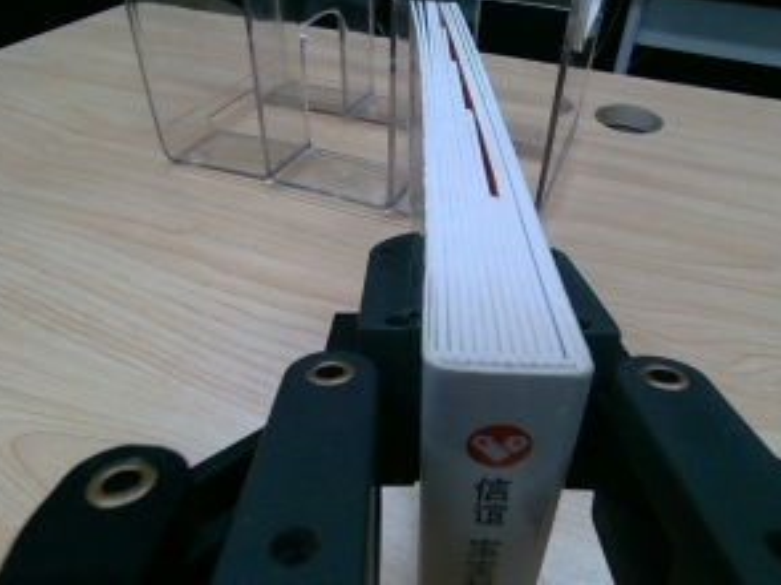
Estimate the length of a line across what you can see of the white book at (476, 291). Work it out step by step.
Real size: about 1.9 cm
Edge pixels: (423, 293), (564, 290)
Size in pixels = sqrt((564 - 423)^2 + (293 - 290)^2) = 141 px
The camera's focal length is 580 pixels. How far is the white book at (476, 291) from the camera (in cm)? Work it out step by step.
Distance = focal length * real size / size in pixels = 580 * 1.9 / 141 = 7.8 cm
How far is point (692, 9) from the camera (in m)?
1.576
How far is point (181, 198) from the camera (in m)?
0.341
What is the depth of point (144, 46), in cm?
32.4
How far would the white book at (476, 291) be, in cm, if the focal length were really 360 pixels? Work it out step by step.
Distance = focal length * real size / size in pixels = 360 * 1.9 / 141 = 4.9 cm
